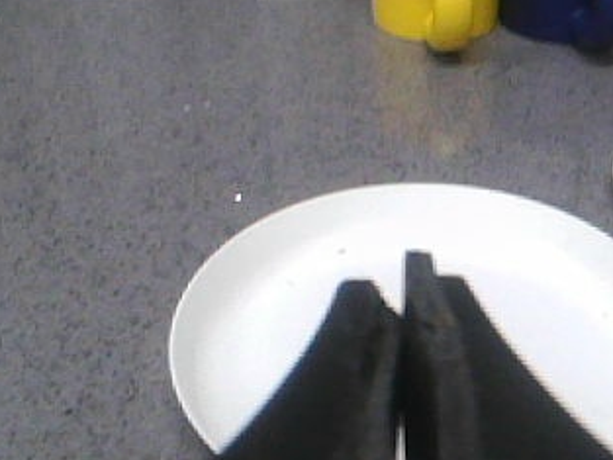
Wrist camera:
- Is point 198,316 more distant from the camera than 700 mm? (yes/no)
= No.
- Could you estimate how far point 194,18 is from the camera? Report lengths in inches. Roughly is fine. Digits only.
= 26
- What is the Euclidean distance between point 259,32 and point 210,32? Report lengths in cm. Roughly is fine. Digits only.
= 3
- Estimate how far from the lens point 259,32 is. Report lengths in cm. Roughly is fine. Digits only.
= 64
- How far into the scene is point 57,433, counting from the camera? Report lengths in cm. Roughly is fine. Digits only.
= 35
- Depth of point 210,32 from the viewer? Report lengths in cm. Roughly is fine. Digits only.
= 64
